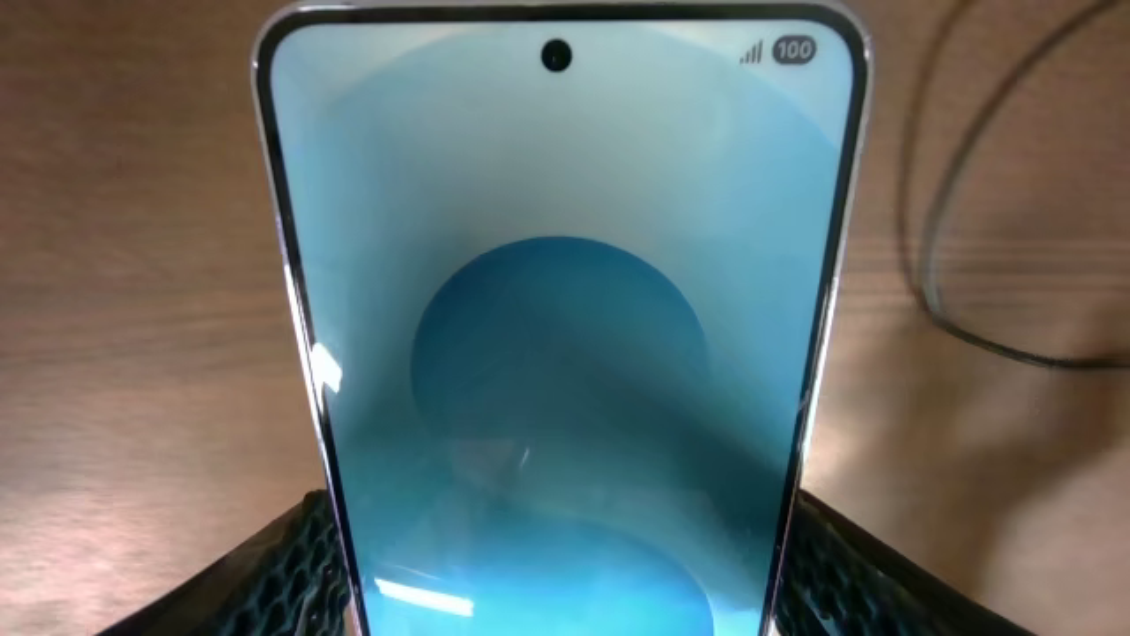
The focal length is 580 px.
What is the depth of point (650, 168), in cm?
7.0
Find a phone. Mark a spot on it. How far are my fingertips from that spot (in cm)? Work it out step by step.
Where the fingertips would meet: pixel (560, 521), depth ≈ 9.5 cm
Phone: pixel (562, 168), depth ≈ 7.1 cm
Ahead = object depth - fingertip depth = 7.1 - 9.5 = -2.4 cm
Right of the fingertips ≈ 0.0 cm
Down from the fingertips ≈ -5.2 cm
Straight-line distance = √(ahead² + right² + down²) = √((-2.4)² + 0.0² + (-5.2)²) = 5.7 cm
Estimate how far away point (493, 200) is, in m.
0.072
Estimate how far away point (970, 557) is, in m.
0.352
